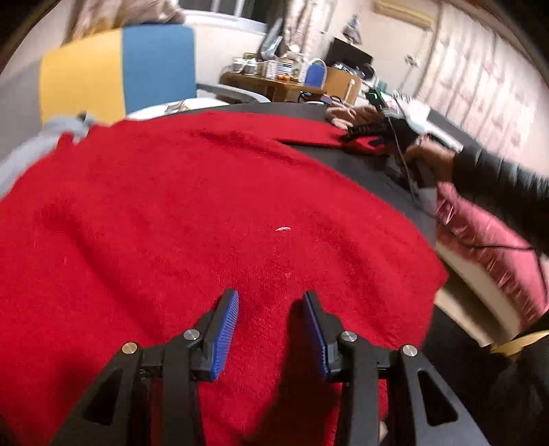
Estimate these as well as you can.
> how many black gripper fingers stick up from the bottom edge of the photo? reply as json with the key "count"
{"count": 2}
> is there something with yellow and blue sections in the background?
yes, at the top left
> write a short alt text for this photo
a big piece of red fabric spread over a dark table, with black robot grippers nearby and a blurry room behind.
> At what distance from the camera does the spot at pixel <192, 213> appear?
The spot at pixel <192, 213> sits about 152 mm away.
